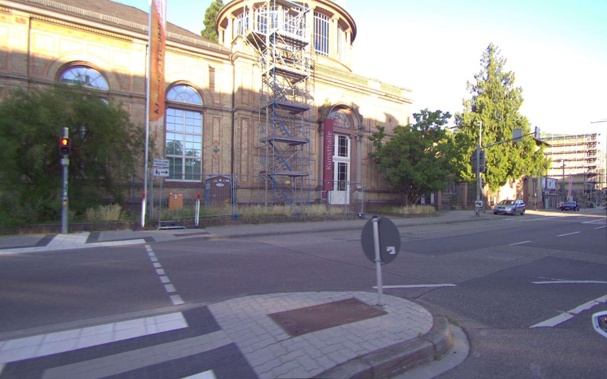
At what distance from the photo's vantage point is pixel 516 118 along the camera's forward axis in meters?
36.0

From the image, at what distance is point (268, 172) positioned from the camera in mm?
19443

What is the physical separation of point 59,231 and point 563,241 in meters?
17.2

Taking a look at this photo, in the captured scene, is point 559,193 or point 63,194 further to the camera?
point 559,193

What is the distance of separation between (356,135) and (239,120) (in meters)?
9.52

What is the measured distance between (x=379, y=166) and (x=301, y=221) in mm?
10389

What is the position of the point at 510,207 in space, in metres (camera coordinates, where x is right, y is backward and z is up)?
(19.25, -29.29, -1.44)

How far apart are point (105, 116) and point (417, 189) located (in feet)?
74.1

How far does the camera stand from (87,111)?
38.2 ft

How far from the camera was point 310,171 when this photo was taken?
22.3 meters

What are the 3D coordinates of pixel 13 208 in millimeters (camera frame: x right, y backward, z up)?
(-9762, -10379, -539)

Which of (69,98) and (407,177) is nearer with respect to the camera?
(69,98)

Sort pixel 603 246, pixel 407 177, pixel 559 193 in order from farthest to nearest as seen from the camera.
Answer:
1. pixel 559 193
2. pixel 407 177
3. pixel 603 246

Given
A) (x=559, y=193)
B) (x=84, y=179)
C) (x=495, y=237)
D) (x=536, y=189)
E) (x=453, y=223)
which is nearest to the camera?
(x=495, y=237)

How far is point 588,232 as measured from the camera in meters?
13.4

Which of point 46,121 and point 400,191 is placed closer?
point 46,121

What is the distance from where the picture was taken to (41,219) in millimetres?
11124

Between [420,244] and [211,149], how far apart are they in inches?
551

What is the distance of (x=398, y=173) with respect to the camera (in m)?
23.5

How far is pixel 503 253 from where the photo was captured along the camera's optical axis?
8397 millimetres

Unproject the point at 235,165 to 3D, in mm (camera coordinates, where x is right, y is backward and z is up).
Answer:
(-4319, -19182, 1576)

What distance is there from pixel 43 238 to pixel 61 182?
2955 mm

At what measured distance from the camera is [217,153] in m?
19.5
